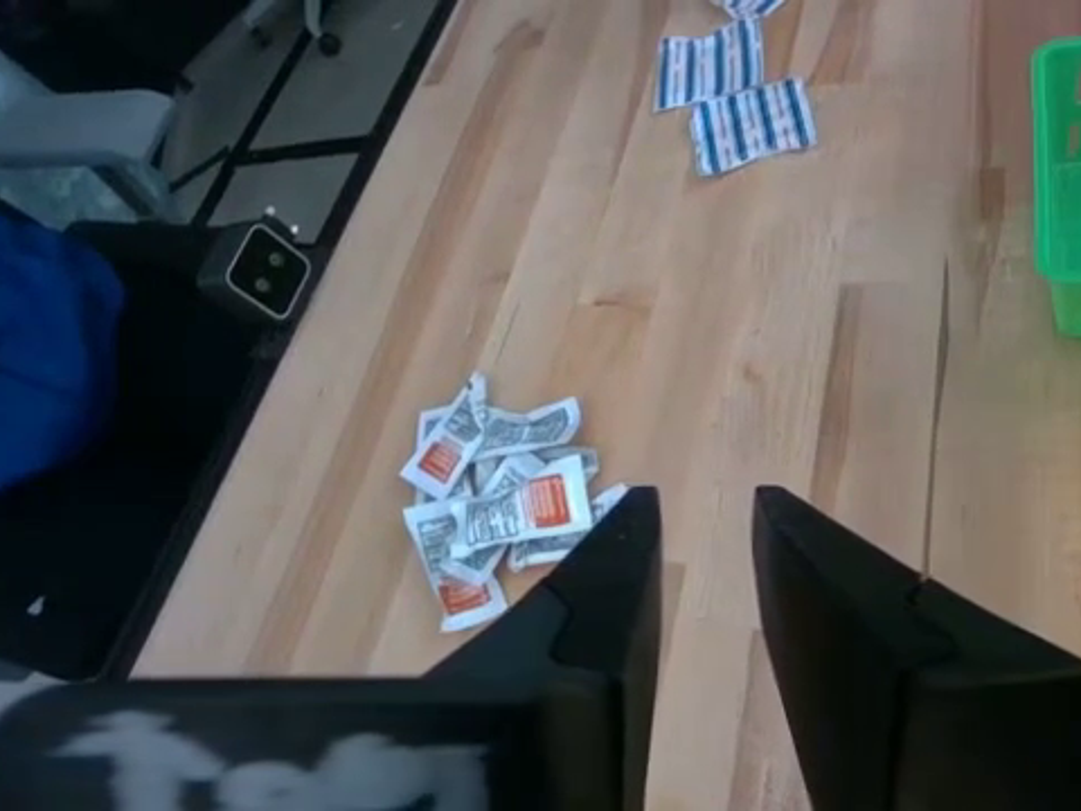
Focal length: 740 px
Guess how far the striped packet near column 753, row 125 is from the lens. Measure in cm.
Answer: 39.1
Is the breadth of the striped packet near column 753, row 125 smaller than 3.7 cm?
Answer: no
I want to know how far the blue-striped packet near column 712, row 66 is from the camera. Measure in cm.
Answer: 42.3
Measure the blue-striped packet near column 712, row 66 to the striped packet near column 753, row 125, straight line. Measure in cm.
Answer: 6.0
